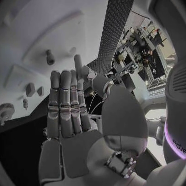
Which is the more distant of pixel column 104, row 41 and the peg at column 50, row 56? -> pixel column 104, row 41
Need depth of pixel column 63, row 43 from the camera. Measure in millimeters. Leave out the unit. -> 93
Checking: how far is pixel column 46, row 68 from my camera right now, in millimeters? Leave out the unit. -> 107
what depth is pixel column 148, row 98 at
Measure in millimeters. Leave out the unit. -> 2667
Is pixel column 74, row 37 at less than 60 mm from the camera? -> No.
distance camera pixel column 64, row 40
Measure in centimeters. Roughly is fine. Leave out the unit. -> 9
